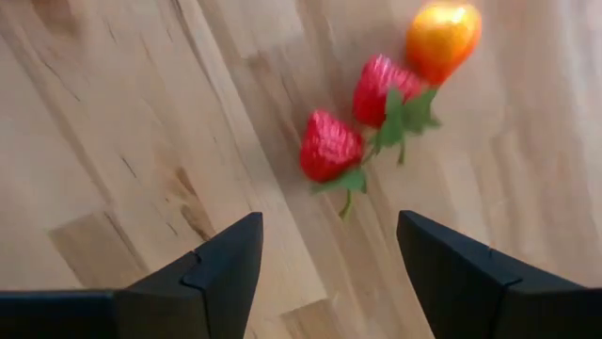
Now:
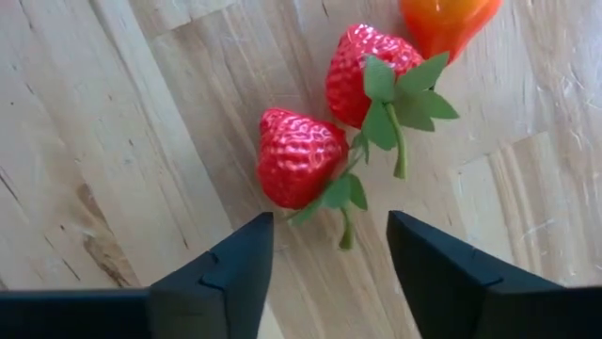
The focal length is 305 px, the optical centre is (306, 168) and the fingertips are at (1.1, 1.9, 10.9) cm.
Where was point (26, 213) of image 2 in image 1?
[143, 189]
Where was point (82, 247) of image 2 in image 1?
[180, 213]
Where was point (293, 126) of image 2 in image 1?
[329, 129]
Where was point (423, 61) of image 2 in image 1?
[422, 88]
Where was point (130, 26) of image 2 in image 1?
[217, 60]
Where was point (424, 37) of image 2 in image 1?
[423, 69]
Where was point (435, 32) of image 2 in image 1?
[431, 68]
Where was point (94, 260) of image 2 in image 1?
[188, 222]
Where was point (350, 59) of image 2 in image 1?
[372, 84]
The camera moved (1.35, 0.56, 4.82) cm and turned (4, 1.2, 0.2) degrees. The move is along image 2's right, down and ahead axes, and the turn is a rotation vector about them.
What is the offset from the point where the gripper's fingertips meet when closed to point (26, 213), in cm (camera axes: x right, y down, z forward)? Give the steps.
Same point in image 1: (143, 189)
Lens distortion: small
Without the rotation = (143, 189) rotated by (-4, -1.2, -0.2) degrees = (134, 211)
Parallax in x = 134 − 26 = 108 px
Pixels from centre = 134 − 306 = -172 px
Depth = (focal length × move right − pixels from centre × move ahead) / parallax = (305 × 1.35 − (-172) × 4.82) / 108 = (411.75 − (-829.04)) / 108 = 1240.79 / 108 = 11.5 cm
Right of the camera = (x − centre x) × depth / focal length = (26 − 306) × 11.5 / 305 = -10.6 cm
Down from the camera = (y − centre y) × depth / focal length = (213 − 168) × 11.5 / 305 = 1.7 cm
From the fingertips = (right, down, depth) − fingertips = (-10.6, 1.7, 11.5) − (1.1, 1.9, 10.9) = (-11.7, -0.2, 0.6) cm
Would the fingertips close on that exact spot? no
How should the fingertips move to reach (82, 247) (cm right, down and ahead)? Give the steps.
Same point in image 1: (180, 213)
Lens distortion: small
Without the rotation = (180, 213) rotated by (-4, -1.2, -0.2) degrees = (171, 236)
Parallax in x = 171 − 82 = 89 px
Pixels from centre = 171 − 306 = -135 px
Depth = (focal length × move right − pixels from centre × move ahead) / parallax = (305 × 1.35 − (-135) × 4.82) / 89 = (411.75 − (-650.7)) / 89 = 1062.45 / 89 = 11.9 cm
Right of the camera ≈ -8.9 cm
Down from the camera ≈ 3.1 cm
From the fingertips = (right, down, depth) − fingertips = (-8.9, 3.1, 11.9) − (1.1, 1.9, 10.9) = (-10.0, 1.2, 1.0) cm
Would the fingertips close on that exact spot? no
